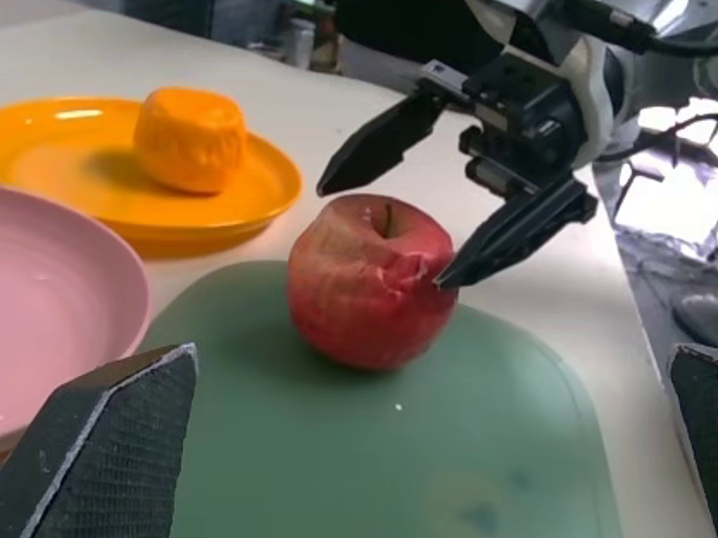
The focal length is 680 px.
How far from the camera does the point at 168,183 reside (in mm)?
425

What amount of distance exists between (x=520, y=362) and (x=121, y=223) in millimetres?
216

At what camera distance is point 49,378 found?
25.7cm

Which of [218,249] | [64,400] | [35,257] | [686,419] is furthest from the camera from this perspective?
[218,249]

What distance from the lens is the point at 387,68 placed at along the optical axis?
0.901m

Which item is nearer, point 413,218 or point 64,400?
point 64,400

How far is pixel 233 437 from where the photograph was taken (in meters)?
0.255

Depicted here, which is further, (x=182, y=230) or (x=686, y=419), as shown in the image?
(x=182, y=230)

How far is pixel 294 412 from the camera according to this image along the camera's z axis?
0.900 ft

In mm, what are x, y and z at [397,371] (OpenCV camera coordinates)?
(18, 48, 317)

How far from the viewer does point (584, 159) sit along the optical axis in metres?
0.325

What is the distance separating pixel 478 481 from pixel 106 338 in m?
0.163

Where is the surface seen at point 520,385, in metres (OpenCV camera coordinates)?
(0.079, 0.058, 0.331)

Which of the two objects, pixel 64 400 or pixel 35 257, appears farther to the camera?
pixel 35 257

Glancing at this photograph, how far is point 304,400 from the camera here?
0.282 m

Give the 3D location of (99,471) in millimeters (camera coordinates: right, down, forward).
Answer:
(-26, 21, 68)

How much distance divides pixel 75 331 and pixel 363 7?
718mm

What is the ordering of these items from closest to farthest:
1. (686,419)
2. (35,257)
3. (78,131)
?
(686,419)
(35,257)
(78,131)

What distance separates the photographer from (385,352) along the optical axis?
0.293 m

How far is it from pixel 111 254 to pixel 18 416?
102 mm

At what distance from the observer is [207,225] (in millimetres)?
365

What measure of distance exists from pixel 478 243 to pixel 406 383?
0.075 m
